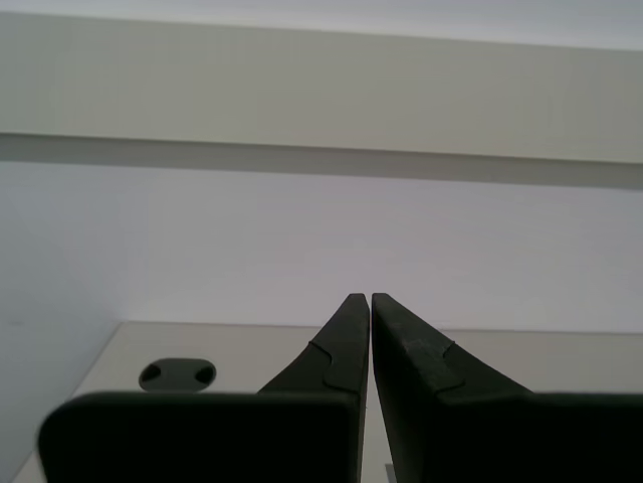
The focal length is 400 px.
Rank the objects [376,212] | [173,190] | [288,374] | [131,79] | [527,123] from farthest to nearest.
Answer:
[376,212] → [173,190] → [527,123] → [131,79] → [288,374]

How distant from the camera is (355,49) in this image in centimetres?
40.2

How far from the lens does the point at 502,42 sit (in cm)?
41.2

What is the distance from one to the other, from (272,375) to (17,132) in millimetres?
398

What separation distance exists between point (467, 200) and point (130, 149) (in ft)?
1.432

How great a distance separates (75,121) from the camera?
410mm

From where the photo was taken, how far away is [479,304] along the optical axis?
627mm

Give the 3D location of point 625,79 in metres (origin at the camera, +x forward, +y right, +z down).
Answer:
(0.441, 0.337, -0.191)

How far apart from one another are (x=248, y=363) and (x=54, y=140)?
359mm

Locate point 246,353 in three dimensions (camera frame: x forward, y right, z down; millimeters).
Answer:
(547, -112, 145)

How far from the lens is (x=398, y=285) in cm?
59.6

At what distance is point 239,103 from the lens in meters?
0.417

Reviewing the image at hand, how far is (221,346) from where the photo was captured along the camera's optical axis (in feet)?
1.826

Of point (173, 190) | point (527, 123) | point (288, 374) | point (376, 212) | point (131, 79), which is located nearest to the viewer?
point (288, 374)

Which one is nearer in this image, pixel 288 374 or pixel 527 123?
pixel 288 374

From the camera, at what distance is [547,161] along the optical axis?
0.525m

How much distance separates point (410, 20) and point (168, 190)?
34.4 cm

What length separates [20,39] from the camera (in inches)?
14.63

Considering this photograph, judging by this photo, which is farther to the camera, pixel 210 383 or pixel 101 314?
pixel 101 314

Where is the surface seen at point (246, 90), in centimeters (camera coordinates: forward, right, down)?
(41.1, -8.5, -16.6)

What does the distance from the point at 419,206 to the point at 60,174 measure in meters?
0.453

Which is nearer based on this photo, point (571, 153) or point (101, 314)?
point (571, 153)

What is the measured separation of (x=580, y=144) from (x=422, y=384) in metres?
0.527
